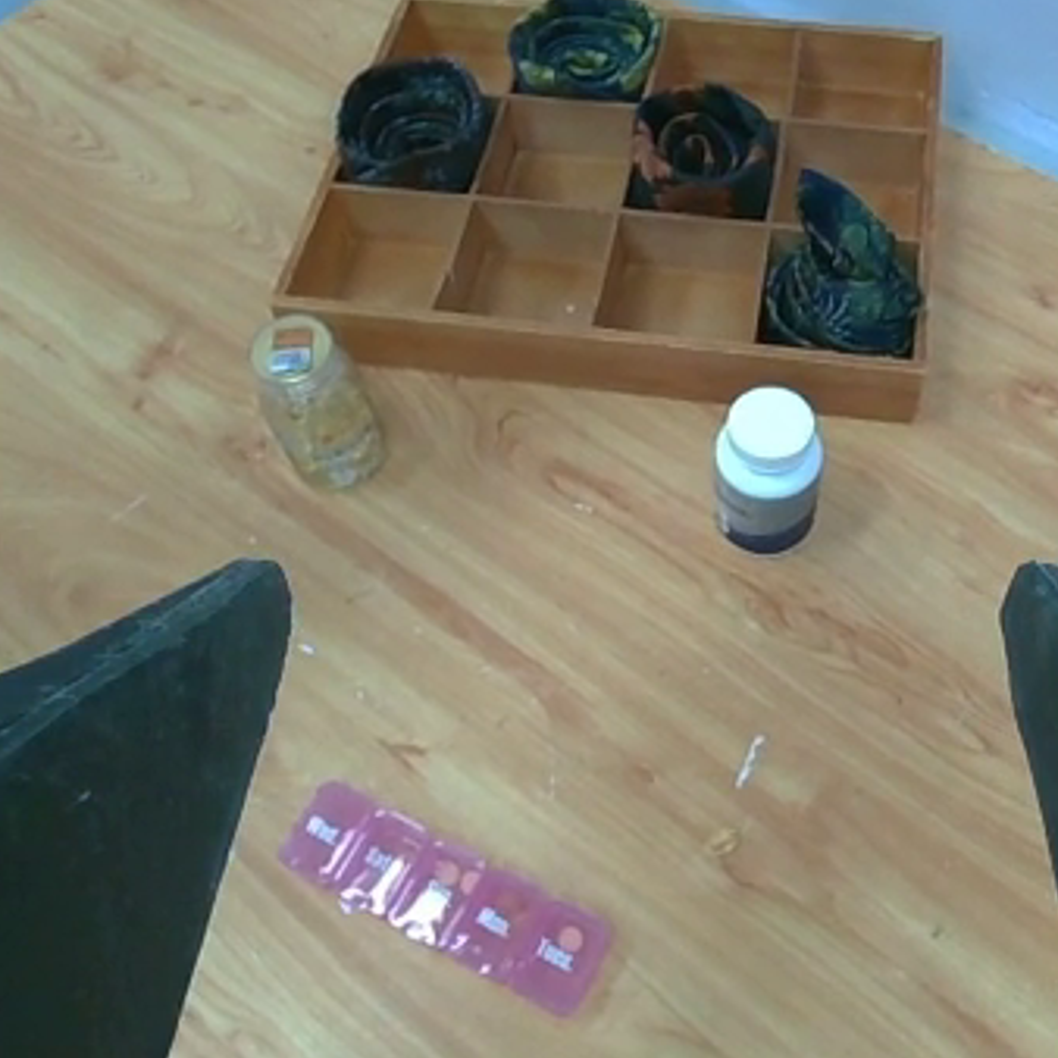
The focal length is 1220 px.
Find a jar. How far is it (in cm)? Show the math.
Pixel: (317, 411)
Opposite edges: (269, 425), (362, 379)
Size in pixels = sqrt((362 - 269)^2 + (425 - 379)^2) = 104 px
Physical size: about 5.0 cm
Distance from the camera = focal length * physical size / size in pixels = 1220 * 5.0 / 104 = 58.7 cm
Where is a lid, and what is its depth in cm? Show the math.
Pixel: (771, 427)
Opposite edges: (742, 396), (802, 456)
Size in pixels = sqrt((802 - 742)^2 + (456 - 396)^2) = 85 px
Physical size: about 3.9 cm
Distance from the camera = focal length * physical size / size in pixels = 1220 * 3.9 / 85 = 56.0 cm
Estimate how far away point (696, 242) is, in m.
0.683
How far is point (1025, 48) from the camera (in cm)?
73.7
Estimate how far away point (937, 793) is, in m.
0.546
